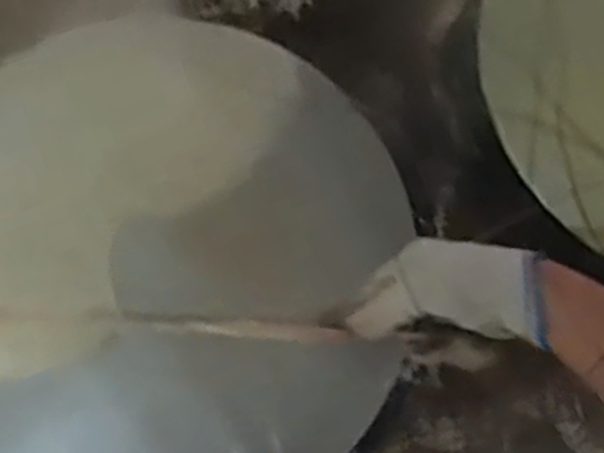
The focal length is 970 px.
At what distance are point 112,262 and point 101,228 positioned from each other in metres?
0.025

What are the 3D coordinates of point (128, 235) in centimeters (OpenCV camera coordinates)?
(-12.1, 0.6, 67.7)

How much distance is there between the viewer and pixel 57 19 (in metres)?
1.651

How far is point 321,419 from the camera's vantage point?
2.168ft

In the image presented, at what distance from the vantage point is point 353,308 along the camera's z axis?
653 millimetres

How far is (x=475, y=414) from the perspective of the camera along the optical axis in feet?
4.973

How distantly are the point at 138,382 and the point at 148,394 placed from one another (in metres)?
0.011

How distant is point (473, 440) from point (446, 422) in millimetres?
52

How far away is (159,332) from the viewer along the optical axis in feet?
2.211

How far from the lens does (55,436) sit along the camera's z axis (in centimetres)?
67.2

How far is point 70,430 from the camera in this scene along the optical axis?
2.205ft

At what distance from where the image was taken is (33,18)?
1663 millimetres

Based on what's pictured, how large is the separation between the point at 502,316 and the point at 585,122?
0.688 metres

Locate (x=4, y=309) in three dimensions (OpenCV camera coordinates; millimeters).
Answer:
(-208, 58, 678)

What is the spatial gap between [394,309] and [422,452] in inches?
35.88

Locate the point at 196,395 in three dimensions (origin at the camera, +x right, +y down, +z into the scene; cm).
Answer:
(-7.4, 11.8, 67.2)

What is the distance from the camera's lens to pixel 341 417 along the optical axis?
0.660m

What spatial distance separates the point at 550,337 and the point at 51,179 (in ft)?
1.168
